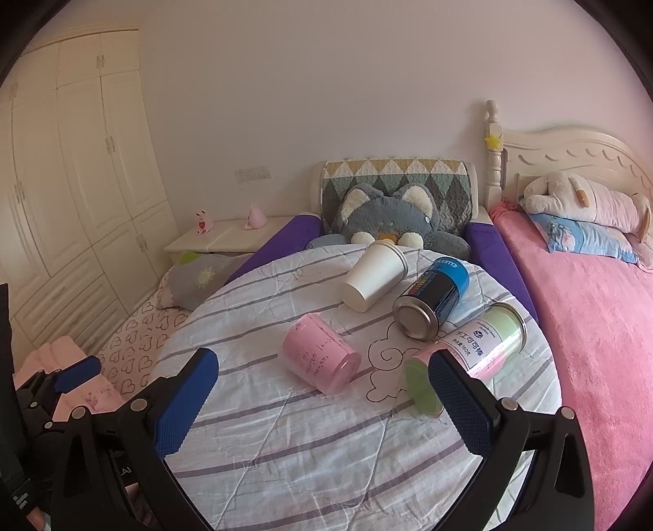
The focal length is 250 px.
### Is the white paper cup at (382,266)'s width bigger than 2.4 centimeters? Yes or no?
Yes.

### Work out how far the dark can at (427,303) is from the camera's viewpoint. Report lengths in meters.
0.260

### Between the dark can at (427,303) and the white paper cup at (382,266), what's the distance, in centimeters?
9.9

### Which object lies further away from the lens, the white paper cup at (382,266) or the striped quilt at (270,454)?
white paper cup

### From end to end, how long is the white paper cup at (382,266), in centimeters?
11.1

